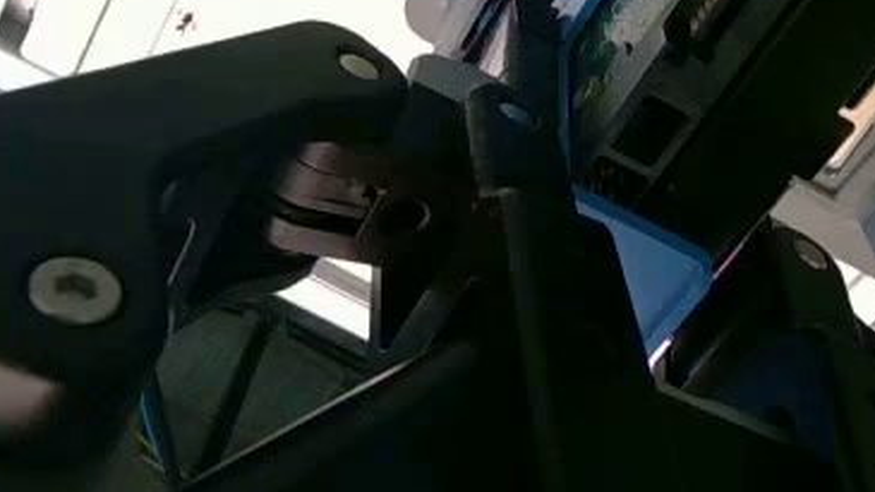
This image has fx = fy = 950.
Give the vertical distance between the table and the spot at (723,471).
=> 186 mm
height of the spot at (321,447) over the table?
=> 197 mm
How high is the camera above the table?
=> 248 mm
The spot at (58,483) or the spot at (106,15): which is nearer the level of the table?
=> the spot at (106,15)
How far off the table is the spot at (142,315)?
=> 194 mm
